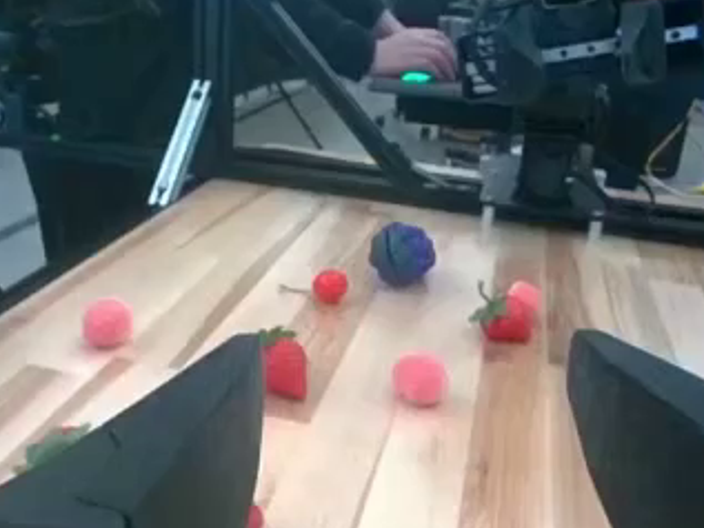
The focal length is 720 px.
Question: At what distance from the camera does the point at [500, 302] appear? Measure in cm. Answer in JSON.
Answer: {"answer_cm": 50.7}

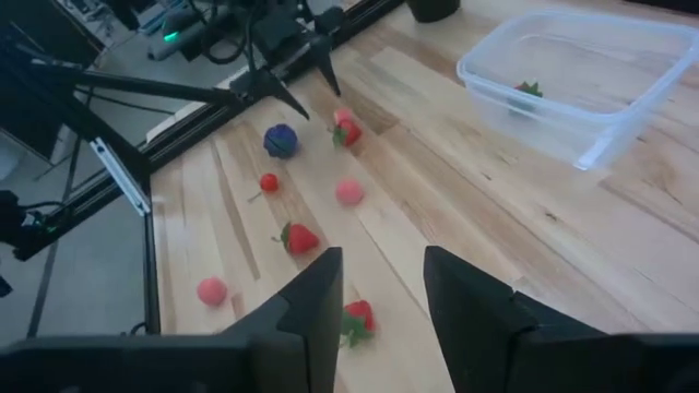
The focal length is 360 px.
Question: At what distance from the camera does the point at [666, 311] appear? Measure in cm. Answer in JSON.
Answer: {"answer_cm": 25.3}

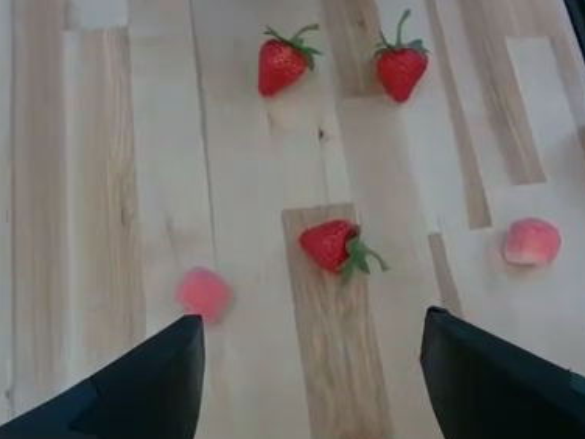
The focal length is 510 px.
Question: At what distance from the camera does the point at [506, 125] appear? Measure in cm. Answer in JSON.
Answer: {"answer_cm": 35.3}

